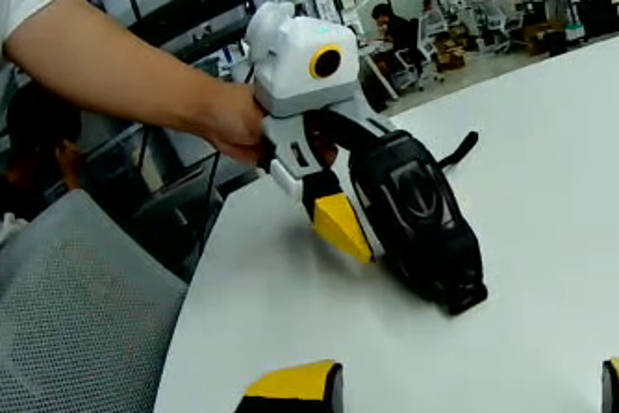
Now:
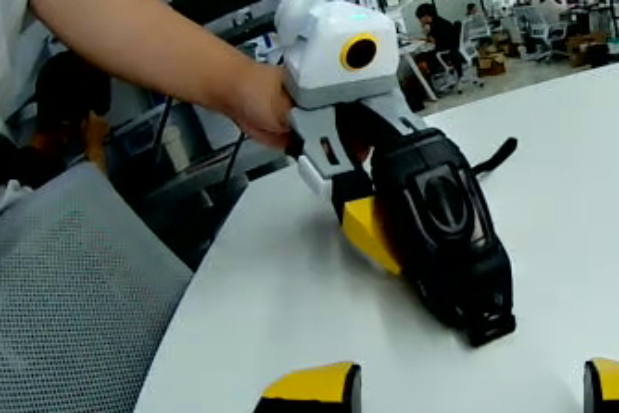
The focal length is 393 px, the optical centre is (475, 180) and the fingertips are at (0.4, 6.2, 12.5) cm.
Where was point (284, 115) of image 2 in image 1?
[256, 125]
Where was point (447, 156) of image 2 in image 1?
[415, 153]
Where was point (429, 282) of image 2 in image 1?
[408, 262]
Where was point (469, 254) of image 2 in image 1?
[441, 235]
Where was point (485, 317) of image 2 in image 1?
[460, 288]
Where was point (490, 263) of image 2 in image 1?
[460, 242]
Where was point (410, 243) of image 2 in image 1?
[389, 230]
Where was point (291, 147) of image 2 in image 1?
[262, 156]
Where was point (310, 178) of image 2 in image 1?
[284, 183]
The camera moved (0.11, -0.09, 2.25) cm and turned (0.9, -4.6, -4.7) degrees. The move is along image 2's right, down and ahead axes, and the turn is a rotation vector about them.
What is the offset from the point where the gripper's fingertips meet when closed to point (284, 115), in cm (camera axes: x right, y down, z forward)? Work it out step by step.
In image 1: (256, 125)
Lens distortion: too large to triangulate
Depth ~ 26.7 cm
Right of the camera ~ -14.3 cm
Down from the camera ~ -4.9 cm
Offset = (right, down, depth) - fingertips = (-14.3, -4.9, 26.7) - (0.4, 6.2, 12.5) = (-14.7, -11.1, 14.2) cm
Would closing now pinch that exact spot? no
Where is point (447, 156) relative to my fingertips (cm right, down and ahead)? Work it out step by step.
In image 1: (415, 153)
Lens distortion: small
With the camera's turn undone = (415, 153) rotated by (-0.9, 4.6, 4.7) degrees = (449, 156)
Disparity in x = 449 - 447 = 2 px, too small to triangulate
Depth ~ 18.0 cm
Right of the camera = (x - centre x) * depth / focal length = (447 - 475) * 18.0 / 393 = -1.3 cm
Down from the camera = (y - centre y) * depth / focal length = (156 - 180) * 18.0 / 393 = -1.1 cm
Offset = (right, down, depth) - fingertips = (-1.3, -1.1, 18.0) - (0.4, 6.2, 12.5) = (-1.7, -7.3, 5.5) cm
Would closing now pinch that exact spot? no
